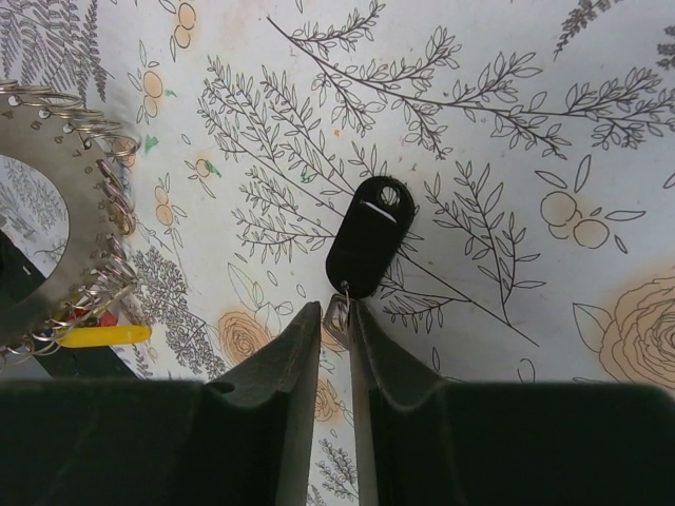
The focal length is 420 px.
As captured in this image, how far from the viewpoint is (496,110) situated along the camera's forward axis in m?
0.112

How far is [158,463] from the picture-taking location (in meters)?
0.030

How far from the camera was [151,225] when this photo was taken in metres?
0.216

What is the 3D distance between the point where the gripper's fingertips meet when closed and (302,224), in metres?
0.037

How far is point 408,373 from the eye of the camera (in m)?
0.082

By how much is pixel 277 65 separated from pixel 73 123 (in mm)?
102

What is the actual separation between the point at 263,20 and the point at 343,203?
0.069 m

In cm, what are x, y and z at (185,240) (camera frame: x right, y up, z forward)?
(-7.6, 0.8, 20.5)

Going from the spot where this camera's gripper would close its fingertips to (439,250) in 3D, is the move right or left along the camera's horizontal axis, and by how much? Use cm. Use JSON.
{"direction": "right", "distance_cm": 3.4}

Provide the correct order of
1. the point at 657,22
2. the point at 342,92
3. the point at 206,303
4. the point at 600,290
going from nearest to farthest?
1. the point at 657,22
2. the point at 600,290
3. the point at 342,92
4. the point at 206,303

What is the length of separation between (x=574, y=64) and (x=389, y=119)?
51 millimetres

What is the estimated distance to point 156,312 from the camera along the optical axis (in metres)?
0.243

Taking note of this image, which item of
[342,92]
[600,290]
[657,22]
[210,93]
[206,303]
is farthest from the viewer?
[206,303]

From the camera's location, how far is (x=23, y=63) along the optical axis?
0.760ft

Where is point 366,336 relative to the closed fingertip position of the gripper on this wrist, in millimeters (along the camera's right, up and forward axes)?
(9, -1, -43)

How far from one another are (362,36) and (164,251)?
0.150 meters

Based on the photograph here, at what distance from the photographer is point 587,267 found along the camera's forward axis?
0.113 m

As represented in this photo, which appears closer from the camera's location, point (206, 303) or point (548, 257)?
point (548, 257)

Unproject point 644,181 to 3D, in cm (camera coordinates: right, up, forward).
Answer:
(7.5, 1.9, 10.0)

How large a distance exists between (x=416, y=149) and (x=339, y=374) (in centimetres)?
10.1

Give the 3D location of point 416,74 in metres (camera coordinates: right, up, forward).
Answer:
(0.023, 0.054, 0.120)

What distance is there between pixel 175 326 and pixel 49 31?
16.6 centimetres

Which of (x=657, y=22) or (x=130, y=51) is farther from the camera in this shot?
(x=130, y=51)

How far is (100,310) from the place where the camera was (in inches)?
9.37

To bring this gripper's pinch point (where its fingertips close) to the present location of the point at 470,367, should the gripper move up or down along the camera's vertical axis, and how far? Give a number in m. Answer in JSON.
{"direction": "down", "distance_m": 0.019}

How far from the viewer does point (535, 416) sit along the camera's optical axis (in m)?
0.032

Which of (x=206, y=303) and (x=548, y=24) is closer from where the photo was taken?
(x=548, y=24)
